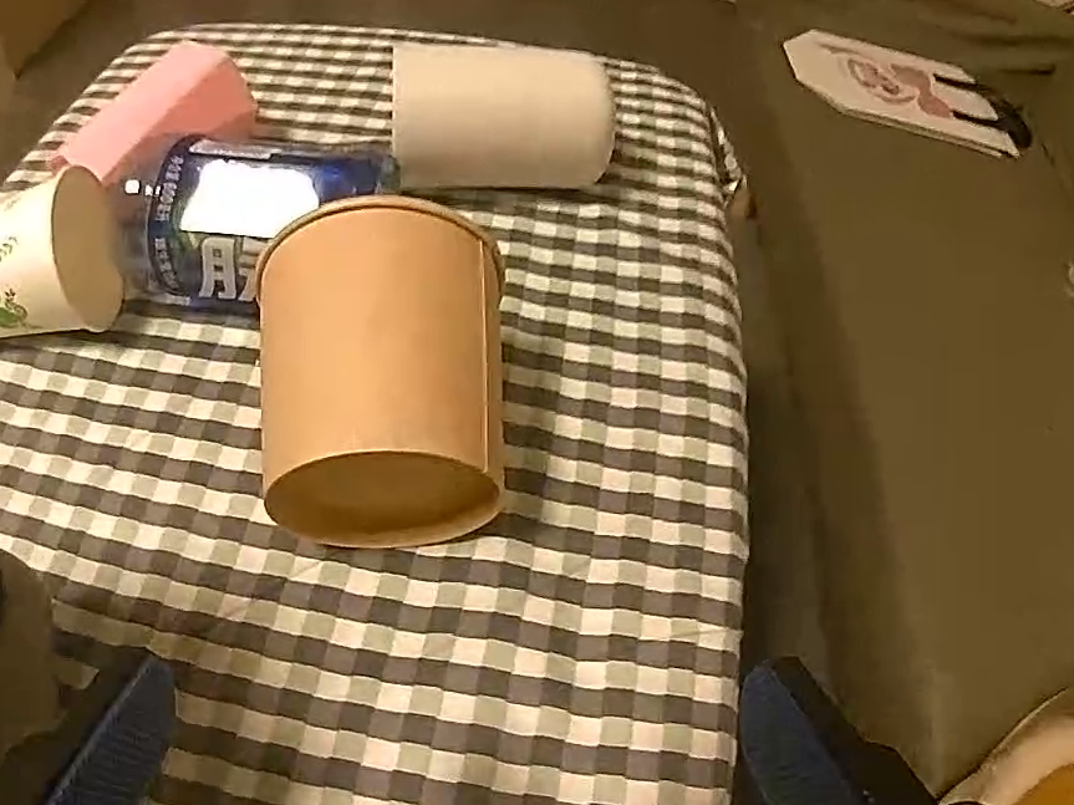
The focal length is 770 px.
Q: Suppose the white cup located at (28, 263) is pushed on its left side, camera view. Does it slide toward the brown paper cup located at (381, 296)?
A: yes
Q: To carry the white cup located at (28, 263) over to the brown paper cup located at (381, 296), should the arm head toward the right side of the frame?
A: yes
